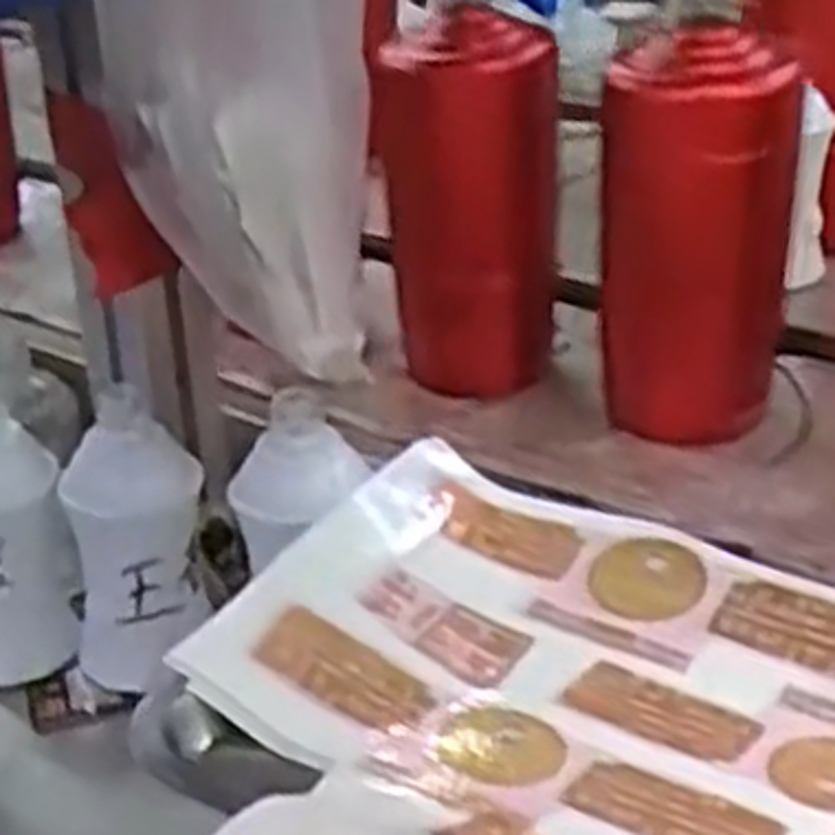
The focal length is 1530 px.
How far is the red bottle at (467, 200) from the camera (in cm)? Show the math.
Endpoints: (467, 2), (467, 398)
True size ≈ 18.7 cm
Size in the image = 398 - 2 = 396 px
Distance = focal length · true size / size in the image = 1530 · 18.7 / 396 = 72.2 cm
